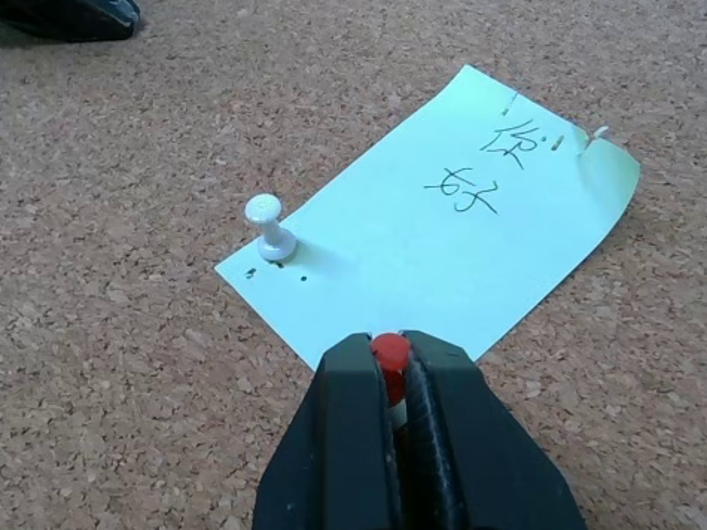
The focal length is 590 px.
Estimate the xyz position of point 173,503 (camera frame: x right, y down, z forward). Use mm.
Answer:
(-29, 39, 91)

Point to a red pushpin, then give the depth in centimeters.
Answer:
(386, 350), 9.2 centimeters

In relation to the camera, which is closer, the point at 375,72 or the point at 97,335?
the point at 97,335

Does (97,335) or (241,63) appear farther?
(241,63)

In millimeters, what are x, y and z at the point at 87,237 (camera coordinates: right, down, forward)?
(-58, -6, 125)

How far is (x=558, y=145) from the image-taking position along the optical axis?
0.14 m

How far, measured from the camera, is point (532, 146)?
0.14 m

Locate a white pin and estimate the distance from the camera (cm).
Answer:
(267, 225), 10.9 cm

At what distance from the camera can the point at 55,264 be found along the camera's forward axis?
121 mm

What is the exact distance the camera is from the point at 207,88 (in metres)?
0.16

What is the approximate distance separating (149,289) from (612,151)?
0.327 ft

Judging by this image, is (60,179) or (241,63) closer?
(60,179)

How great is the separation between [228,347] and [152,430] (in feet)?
0.07

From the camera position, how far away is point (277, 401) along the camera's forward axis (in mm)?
101

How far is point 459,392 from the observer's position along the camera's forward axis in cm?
7.7

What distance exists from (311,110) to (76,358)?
0.08 m

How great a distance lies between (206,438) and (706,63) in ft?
0.50

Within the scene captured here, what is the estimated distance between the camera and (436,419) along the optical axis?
2.88 inches

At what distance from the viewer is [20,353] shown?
0.356 ft

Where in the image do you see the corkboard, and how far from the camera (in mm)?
(39, 389), 104 mm
